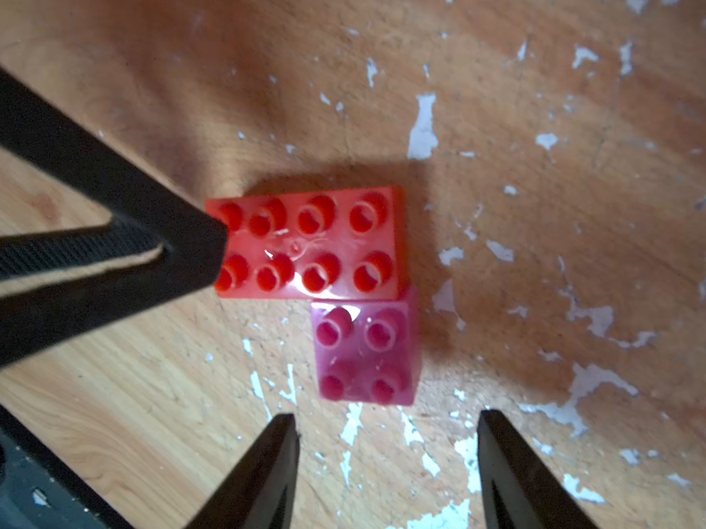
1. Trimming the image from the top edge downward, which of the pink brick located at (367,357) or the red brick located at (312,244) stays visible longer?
The pink brick.
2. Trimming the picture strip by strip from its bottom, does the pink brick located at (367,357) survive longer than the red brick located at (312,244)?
No.
